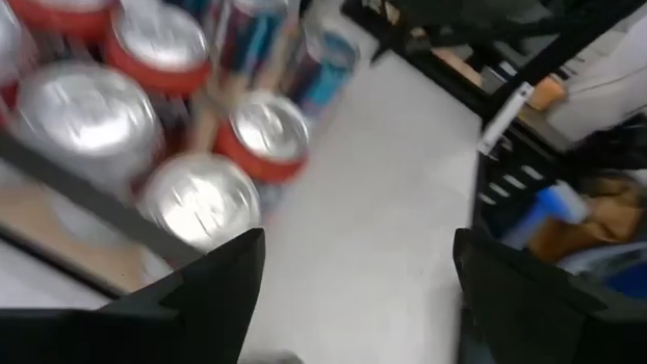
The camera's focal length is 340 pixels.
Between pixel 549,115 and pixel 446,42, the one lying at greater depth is pixel 549,115.
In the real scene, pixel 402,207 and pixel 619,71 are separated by 3.291 metres, point to point.
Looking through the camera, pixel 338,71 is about 0.288 metres away.
